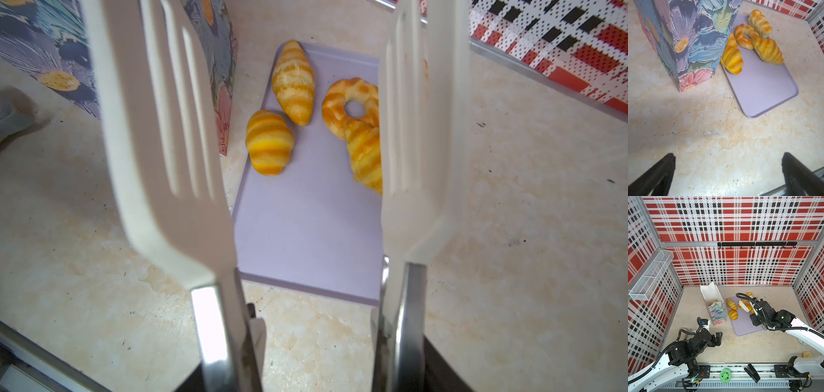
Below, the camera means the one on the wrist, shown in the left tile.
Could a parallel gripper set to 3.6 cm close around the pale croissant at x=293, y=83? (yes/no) No.
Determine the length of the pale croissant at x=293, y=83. 12.8 cm.
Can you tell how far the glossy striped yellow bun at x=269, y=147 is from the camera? 30.1 cm.
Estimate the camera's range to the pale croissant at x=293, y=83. 33.2 cm.
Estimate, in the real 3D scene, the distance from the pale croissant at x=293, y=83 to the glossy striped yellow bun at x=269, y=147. 10.5 cm.
